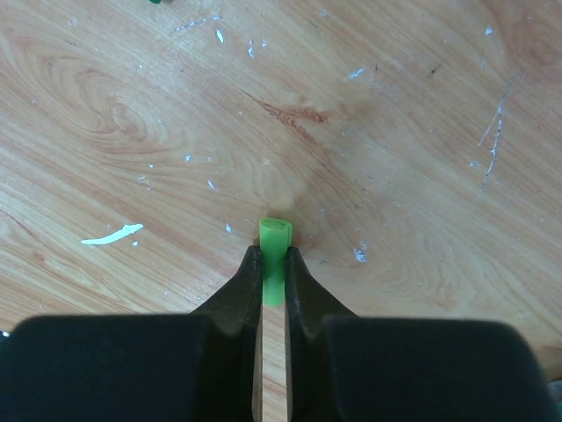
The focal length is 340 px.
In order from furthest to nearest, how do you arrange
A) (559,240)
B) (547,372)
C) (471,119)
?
(547,372)
(559,240)
(471,119)

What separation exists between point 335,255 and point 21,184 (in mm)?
140

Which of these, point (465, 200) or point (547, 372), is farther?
point (547, 372)

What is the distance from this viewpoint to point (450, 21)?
10.2 centimetres

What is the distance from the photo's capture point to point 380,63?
0.110 m

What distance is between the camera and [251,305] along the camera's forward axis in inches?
3.37

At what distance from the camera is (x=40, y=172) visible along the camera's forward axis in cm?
14.2

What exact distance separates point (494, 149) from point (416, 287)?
0.222 feet

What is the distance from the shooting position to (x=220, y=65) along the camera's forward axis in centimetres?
11.4

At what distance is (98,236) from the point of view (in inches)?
6.16

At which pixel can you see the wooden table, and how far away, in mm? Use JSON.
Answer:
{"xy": [395, 132], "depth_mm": 120}

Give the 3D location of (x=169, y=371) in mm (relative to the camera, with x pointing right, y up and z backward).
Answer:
(-10, -15, -31)

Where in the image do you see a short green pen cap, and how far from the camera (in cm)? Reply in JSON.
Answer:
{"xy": [274, 242], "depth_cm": 13.4}

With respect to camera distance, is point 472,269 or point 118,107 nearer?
point 118,107

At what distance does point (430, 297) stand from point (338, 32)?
120 millimetres

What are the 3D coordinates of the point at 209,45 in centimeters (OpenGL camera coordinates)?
(-2.3, 5.4, -11.1)

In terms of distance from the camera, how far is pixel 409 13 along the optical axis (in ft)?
0.335

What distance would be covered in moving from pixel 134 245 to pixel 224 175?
0.059 meters

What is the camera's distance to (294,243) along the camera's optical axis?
148mm
